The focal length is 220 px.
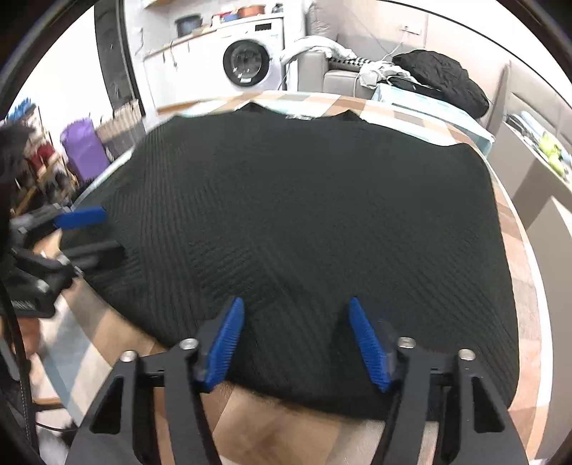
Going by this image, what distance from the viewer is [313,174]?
0.618 ft

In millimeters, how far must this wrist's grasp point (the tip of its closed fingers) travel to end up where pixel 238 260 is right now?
45

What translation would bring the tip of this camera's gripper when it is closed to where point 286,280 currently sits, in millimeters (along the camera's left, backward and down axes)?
(5, 5, -17)

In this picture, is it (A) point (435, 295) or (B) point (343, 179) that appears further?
(B) point (343, 179)

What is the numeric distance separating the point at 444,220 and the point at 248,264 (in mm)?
163

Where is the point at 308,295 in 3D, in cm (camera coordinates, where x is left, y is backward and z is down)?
(-0.8, -11.9, 2.7)

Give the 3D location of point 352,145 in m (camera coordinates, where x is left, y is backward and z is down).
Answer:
(-0.067, -0.224, -0.115)

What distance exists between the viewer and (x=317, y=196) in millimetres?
169

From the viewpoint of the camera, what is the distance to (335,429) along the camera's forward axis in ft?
0.263

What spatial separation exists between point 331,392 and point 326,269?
0.232ft

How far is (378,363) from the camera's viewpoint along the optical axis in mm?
65

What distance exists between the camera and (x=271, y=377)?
9.3 centimetres

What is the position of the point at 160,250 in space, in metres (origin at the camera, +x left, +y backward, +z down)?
(0.097, -0.138, 0.003)

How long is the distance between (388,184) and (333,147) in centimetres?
7.8

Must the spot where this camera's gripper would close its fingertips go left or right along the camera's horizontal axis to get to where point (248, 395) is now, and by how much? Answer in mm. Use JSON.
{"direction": "left", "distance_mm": 24}

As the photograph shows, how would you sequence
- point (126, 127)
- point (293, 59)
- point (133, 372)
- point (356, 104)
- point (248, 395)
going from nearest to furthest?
point (133, 372) → point (248, 395) → point (356, 104) → point (126, 127) → point (293, 59)

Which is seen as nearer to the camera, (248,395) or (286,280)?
(248,395)

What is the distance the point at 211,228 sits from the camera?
0.492ft

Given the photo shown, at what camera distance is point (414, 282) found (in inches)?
4.78

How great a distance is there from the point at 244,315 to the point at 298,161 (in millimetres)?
155

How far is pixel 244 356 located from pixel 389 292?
3.52 inches

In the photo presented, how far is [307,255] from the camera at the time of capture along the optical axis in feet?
0.444

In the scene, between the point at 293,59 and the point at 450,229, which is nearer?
the point at 450,229

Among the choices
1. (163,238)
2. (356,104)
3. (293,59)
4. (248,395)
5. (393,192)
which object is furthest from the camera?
(293,59)

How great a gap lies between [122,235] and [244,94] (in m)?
0.453

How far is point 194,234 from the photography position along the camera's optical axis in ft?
0.480

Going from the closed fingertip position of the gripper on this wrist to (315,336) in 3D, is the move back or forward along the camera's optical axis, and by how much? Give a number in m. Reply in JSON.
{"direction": "back", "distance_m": 0.024}
